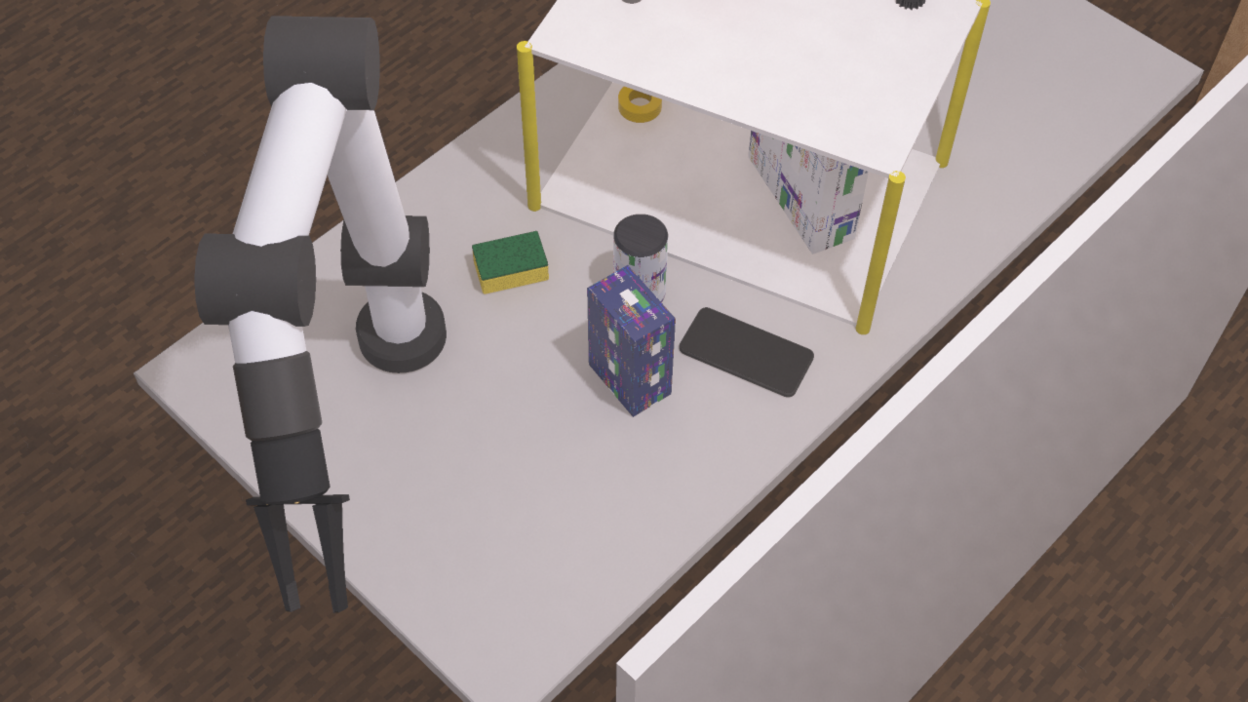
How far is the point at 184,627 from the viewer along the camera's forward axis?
2468mm

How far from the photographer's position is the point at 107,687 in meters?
2.41

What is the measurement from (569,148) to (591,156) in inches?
1.26

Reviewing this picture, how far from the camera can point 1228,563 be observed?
2541 millimetres

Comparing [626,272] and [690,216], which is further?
[690,216]

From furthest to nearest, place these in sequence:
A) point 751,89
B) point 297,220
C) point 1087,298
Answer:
point 751,89
point 1087,298
point 297,220

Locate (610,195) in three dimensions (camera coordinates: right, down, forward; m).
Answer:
(-0.017, -0.205, 2.100)

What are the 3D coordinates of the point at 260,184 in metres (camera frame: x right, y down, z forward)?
(-0.321, -0.147, 1.409)

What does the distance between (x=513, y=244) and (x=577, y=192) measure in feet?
0.45

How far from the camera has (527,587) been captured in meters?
1.79

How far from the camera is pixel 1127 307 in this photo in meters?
1.80

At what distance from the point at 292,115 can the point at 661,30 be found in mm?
597

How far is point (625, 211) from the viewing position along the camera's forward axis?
2.08m

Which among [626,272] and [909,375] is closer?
[626,272]

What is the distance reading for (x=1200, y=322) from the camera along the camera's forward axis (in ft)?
7.56

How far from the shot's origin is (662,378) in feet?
6.20

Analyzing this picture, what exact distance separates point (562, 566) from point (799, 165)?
22.97 inches

